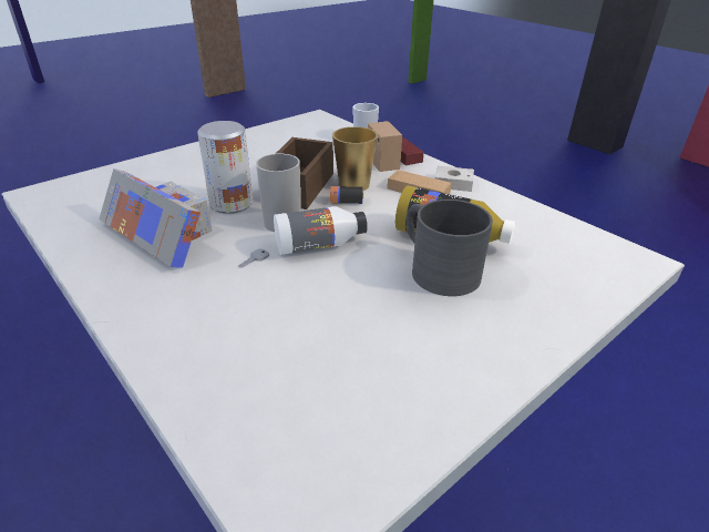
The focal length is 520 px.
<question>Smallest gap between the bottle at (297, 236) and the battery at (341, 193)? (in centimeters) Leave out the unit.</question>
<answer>7.9</answer>
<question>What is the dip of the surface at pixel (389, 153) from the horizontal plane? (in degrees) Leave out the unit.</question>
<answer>90</answer>
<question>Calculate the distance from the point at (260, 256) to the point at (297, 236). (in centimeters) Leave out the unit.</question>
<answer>5.9</answer>
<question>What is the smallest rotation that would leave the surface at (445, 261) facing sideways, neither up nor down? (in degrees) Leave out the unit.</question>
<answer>0</answer>
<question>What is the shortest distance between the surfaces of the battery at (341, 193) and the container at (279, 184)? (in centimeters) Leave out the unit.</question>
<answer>5.8</answer>
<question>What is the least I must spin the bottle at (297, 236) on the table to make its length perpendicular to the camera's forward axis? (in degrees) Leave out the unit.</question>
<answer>17</answer>
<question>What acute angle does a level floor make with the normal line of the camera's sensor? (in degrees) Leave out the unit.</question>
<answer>35</answer>
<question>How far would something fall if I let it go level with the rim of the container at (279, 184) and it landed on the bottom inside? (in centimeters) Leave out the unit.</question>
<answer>9.1</answer>
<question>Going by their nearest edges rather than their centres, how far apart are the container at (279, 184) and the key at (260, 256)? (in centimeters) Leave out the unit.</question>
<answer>5.0</answer>
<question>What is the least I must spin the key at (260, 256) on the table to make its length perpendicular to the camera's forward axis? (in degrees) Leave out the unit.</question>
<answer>50</answer>
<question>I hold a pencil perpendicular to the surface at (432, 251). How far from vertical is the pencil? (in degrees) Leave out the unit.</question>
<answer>90</answer>
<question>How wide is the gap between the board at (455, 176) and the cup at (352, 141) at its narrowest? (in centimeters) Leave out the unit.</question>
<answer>10.4</answer>
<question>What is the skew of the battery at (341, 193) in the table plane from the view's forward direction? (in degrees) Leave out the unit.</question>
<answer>89</answer>
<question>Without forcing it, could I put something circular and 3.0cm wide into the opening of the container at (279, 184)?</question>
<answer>yes</answer>
